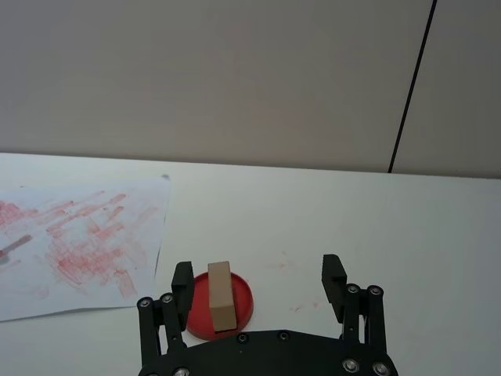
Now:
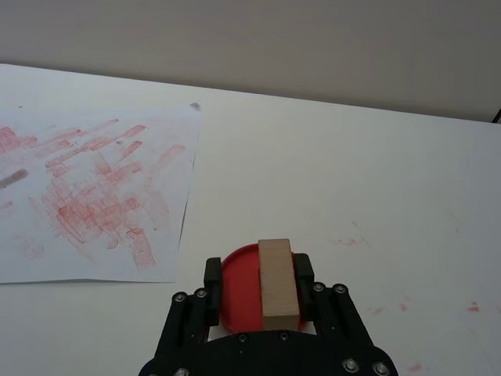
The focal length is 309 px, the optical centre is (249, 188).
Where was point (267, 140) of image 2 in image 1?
[221, 198]
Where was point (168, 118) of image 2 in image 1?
[144, 187]
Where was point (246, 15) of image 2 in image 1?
[200, 109]
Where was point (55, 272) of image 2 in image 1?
[58, 306]
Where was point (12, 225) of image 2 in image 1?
[21, 277]
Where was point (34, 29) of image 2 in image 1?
[34, 126]
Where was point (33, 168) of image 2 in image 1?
[36, 233]
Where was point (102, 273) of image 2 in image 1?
[95, 304]
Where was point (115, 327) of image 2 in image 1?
[107, 339]
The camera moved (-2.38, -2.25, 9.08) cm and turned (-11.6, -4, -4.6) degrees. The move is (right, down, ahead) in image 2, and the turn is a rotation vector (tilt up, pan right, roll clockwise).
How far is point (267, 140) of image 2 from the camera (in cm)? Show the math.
Same point in image 1: (221, 198)
Lens distortion: small
With the camera's turn undone = (221, 198) rotated by (11.6, 4, 4.6) degrees = (244, 134)
Shift in x = 244 − 267 = -23 px
Pixels from centre = 244 − 249 = -5 px
Depth = (focal length × move right − pixels from centre × move ahead) ÷ shift = (309 × (-2.38) − (-5) × 9.08) ÷ (-23) = (-735.42 − (-45.4)) ÷ (-23) = -690.02 ÷ (-23) = 30.0 cm
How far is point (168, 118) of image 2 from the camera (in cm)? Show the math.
Same point in image 1: (144, 187)
Lens distortion: small
With the camera's turn undone = (144, 187) rotated by (11.6, 4, 4.6) degrees = (168, 117)
Shift in y = 117 − 118 = -1 px, too small to triangulate
Estimated depth ≈ 32.7 cm
